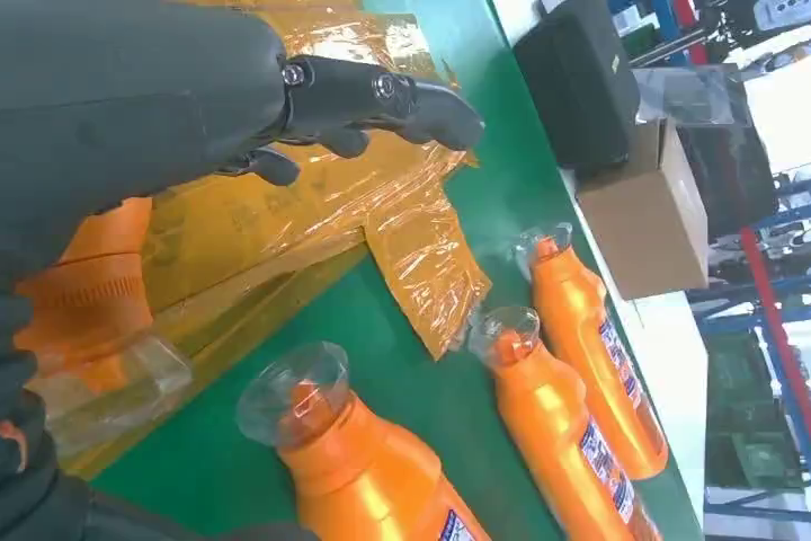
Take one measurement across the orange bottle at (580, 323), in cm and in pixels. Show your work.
Actual size ≈ 27.2 cm
Endpoints: (543, 230), (642, 478)
Size in the image = sqrt((642 - 543)^2 + (478 - 230)^2) = 267 px
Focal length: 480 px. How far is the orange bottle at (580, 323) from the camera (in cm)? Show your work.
Distance from the camera = focal length * actual size / size in the image = 480 * 27.2 / 267 = 48.9 cm
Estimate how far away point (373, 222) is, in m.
0.367
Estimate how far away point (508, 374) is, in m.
0.411
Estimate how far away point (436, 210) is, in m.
0.435
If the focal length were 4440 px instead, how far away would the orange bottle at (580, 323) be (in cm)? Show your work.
Distance from the camera = focal length * actual size / size in the image = 4440 * 27.2 / 267 = 452.3 cm
